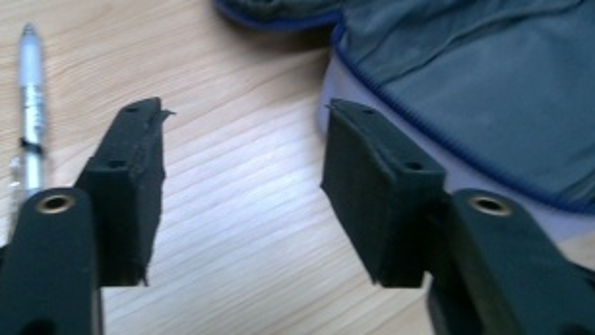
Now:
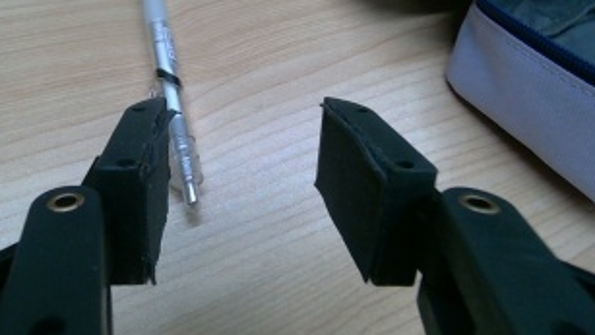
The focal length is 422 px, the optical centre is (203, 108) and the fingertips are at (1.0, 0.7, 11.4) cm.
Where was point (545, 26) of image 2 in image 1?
[413, 57]
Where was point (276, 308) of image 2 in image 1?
out of view
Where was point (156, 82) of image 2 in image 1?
[19, 151]
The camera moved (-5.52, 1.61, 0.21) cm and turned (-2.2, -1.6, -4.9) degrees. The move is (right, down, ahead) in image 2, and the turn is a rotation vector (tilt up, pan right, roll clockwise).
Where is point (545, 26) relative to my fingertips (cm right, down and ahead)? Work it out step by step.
Match in image 1: (413, 57)
Lens distortion: small
Corrected for the turn = (413, 57) rotated by (2.2, 1.6, 4.9) degrees = (433, 59)
Parallax in x = 433 − 545 = -112 px
Pixels from centre = 433 − 203 = 230 px
Depth = (focal length × move right − pixels from centre × move ahead) ÷ parallax = (422 × (-5.52) − 230 × 0.21) ÷ (-112) = (-2329.44 − 48.3) ÷ (-112) = -2377.74 ÷ (-112) = 21.2 cm
Right of the camera ≈ 17.4 cm
Down from the camera ≈ -4.2 cm
From the fingertips = (right, down, depth) − fingertips = (17.4, -4.2, 21.2) − (1.0, 0.7, 11.4) = (16.4, -4.9, 9.8) cm
Between the fingers? no
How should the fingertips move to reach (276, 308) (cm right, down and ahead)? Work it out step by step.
Match in image 1: out of view, so can't triangulate
Estimated depth ≈ 13.5 cm
Right of the camera = (x − centre x) × depth ÷ focal length = (276 − 203) × 13.5 ÷ 422 = 2.3 cm
Down from the camera = (y − centre y) × depth ÷ focal length = (308 − 108) × 13.5 ÷ 422 = 6.4 cm
From the fingertips = (right, down, depth) − fingertips = (2.3, 6.4, 13.5) − (1.0, 0.7, 11.4) = (1.3, 5.7, 2.1) cm
Between the fingers? no
